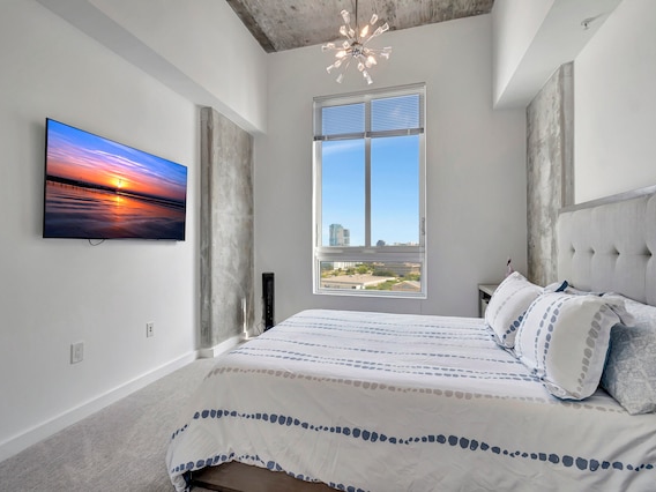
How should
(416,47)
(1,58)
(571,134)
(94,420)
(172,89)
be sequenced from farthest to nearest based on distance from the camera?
(416,47), (172,89), (571,134), (94,420), (1,58)

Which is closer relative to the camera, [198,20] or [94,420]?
[94,420]

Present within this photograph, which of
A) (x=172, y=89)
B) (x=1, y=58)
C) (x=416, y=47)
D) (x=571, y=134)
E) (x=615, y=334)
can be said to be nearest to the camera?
(x=615, y=334)

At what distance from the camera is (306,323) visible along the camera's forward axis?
219 cm

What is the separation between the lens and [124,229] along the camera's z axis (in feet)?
7.95

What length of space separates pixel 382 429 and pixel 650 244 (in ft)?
4.61

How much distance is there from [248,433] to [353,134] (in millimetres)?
3415

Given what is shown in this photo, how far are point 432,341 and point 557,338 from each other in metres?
0.68

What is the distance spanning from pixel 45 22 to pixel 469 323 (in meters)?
3.22

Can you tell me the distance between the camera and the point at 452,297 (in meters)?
3.60

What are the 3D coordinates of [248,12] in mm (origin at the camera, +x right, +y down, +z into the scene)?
(-822, -2426, 3447)

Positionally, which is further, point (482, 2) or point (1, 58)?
point (482, 2)

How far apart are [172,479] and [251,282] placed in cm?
278

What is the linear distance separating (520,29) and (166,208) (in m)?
3.12

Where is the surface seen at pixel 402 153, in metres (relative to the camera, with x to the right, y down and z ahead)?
(0.86, -1.07, 3.86)

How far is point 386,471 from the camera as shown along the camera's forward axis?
3.95 feet

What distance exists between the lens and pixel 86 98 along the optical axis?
7.22 feet

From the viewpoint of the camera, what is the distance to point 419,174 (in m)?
3.79

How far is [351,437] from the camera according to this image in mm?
1264

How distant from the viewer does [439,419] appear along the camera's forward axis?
1193mm

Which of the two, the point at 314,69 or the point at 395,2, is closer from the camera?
the point at 395,2

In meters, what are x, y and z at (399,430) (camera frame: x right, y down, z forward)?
(0.26, 0.67, 1.22)

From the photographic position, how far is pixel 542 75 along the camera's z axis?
274cm
